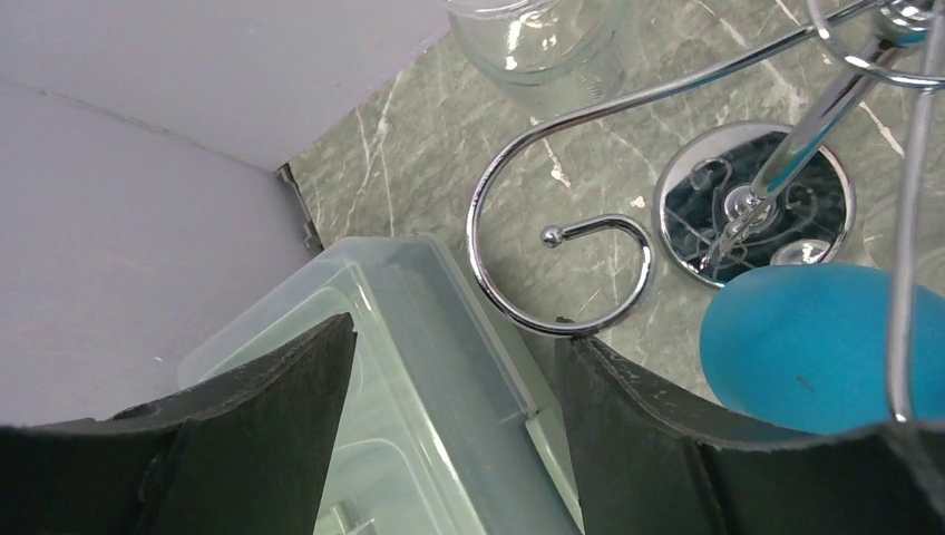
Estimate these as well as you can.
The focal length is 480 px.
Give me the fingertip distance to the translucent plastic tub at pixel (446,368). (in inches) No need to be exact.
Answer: 7 inches
